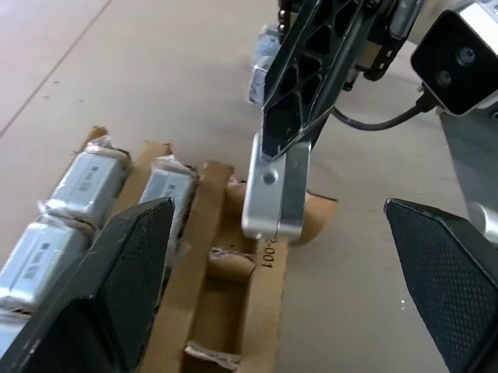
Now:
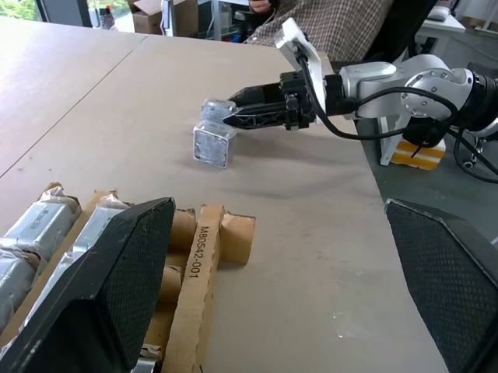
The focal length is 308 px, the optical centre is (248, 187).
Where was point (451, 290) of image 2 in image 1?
on the gripper
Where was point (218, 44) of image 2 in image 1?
out of view
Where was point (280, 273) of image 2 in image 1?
[346, 256]
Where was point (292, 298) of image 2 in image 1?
[358, 287]
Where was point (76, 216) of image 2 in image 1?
[127, 173]
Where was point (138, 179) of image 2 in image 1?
[186, 124]
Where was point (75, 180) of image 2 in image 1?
[113, 117]
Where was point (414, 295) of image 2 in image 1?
on the gripper
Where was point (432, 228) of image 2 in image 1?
on the gripper
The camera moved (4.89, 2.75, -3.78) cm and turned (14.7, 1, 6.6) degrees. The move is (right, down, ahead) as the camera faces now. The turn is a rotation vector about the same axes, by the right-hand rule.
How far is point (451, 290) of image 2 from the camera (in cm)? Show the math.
In image 1: it moves with the camera, so can't triangulate
Estimated depth ≈ 6.9 cm
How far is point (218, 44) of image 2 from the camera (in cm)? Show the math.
In image 1: out of view, so can't triangulate
Estimated depth ≈ 60.9 cm
